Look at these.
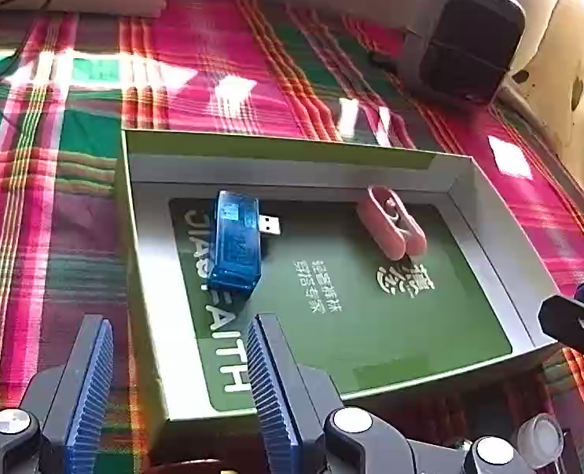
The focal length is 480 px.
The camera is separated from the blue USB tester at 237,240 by 22.6 centimetres.
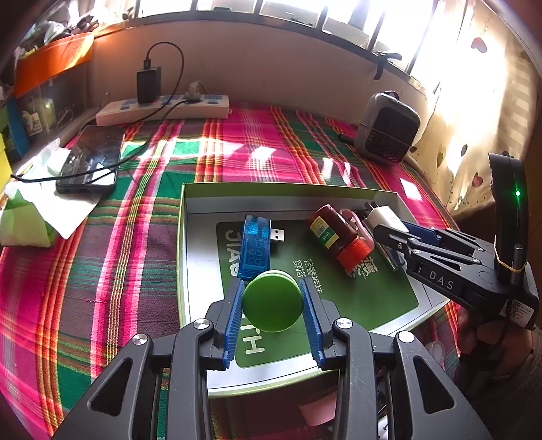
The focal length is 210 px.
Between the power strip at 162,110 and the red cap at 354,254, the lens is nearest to the red cap.
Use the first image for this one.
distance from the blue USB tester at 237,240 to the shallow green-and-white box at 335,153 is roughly 9.0 centimetres
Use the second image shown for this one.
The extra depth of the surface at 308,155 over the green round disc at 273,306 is 19.7 centimetres.
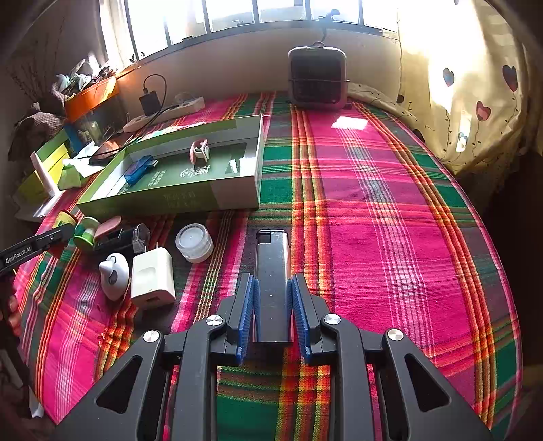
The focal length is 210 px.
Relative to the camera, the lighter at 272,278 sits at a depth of 12.3 centimetres.
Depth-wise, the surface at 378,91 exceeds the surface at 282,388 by 32.6 centimetres.
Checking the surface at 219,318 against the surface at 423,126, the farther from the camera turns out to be the surface at 423,126.
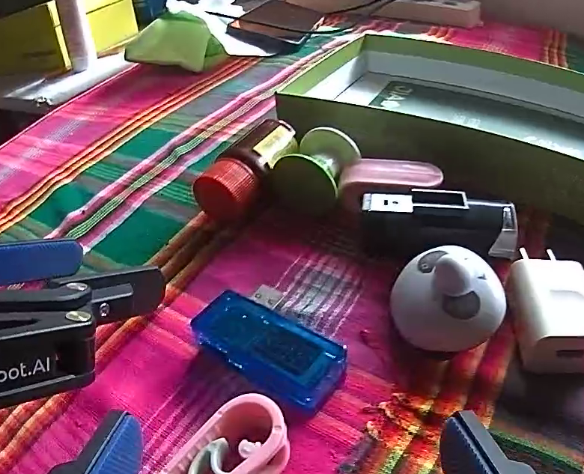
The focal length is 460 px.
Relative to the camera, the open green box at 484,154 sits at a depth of 20.9 centimetres.
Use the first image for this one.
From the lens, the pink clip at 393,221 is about 28.3 centimetres away.
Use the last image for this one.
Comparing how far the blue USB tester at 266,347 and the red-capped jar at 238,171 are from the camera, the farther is the red-capped jar.
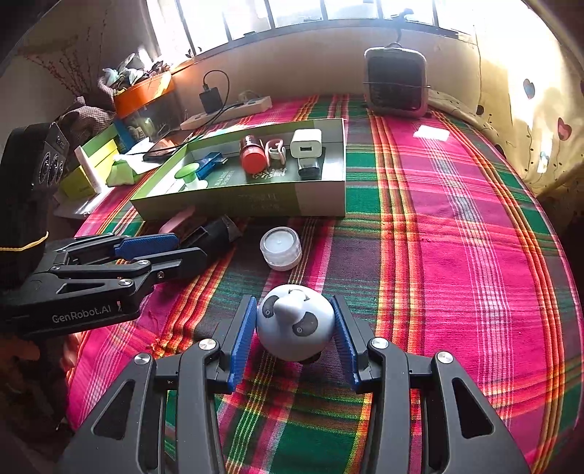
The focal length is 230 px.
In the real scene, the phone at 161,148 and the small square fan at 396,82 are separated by 47.8 centimetres, point to point.
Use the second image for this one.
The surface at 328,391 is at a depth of 10.1 centimetres.
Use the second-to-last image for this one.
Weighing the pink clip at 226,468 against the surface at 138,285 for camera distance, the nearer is the pink clip at 226,468.
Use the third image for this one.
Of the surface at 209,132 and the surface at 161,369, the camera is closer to the surface at 161,369.
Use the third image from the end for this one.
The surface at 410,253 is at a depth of 13.9 centimetres.
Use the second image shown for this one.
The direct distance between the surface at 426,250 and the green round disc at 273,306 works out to 12.8 centimetres.
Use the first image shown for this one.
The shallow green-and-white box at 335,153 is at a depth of 28.1 centimetres.
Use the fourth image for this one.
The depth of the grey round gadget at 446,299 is 15.0 centimetres.
